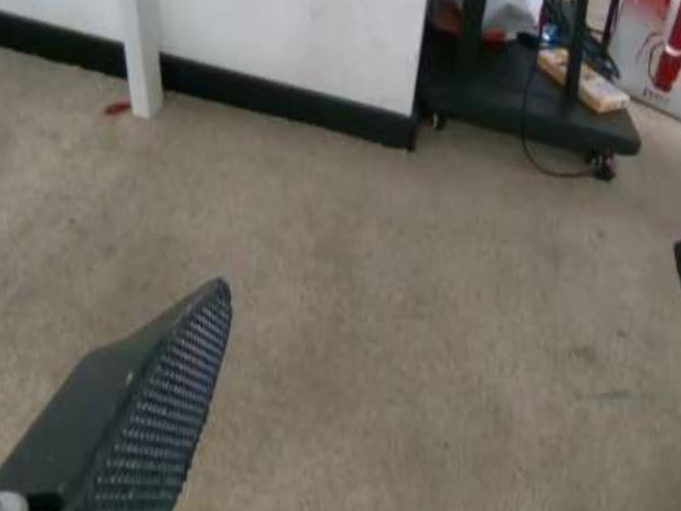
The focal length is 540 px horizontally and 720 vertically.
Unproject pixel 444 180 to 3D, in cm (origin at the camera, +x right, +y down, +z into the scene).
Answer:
(17.1, -8.9, 85.5)

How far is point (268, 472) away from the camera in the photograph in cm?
50.1

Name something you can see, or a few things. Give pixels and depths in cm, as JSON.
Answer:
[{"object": "black cart", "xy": [527, 103], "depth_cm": 91.9}, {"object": "floor", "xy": [373, 291], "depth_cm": 67.1}]

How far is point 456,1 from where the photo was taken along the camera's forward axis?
1.045 meters

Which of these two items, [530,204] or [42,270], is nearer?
[42,270]

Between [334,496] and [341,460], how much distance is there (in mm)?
30

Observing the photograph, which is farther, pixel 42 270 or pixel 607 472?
pixel 42 270

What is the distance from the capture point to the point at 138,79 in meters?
0.852

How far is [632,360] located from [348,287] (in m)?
0.362

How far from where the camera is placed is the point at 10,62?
93.4cm

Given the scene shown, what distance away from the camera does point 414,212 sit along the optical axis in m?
0.790

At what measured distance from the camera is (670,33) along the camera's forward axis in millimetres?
1083

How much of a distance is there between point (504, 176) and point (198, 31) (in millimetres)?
532

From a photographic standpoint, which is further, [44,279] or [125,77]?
[125,77]

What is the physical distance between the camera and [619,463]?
536mm

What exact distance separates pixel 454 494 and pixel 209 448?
0.749 ft

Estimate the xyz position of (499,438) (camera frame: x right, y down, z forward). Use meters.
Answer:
(0.165, 0.142, 0.545)

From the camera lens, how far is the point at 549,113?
90.4 centimetres
